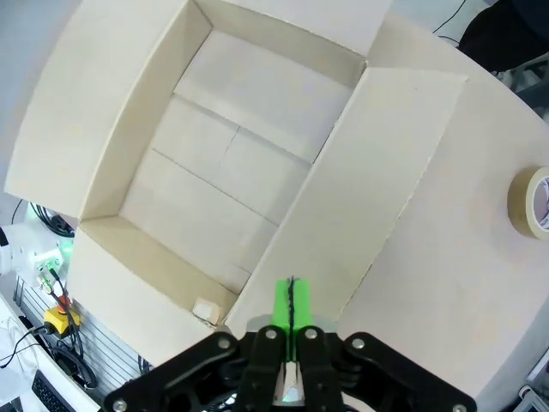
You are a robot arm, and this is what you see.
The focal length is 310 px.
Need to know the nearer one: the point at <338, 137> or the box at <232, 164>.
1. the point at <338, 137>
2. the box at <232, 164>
1. the point at <338, 137>
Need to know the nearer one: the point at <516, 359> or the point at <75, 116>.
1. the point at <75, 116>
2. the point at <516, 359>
1. the point at <75, 116>
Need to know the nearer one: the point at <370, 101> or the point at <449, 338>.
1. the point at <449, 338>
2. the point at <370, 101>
2. the point at <370, 101>
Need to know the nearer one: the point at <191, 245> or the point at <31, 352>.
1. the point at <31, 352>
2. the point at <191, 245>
2. the point at <191, 245>
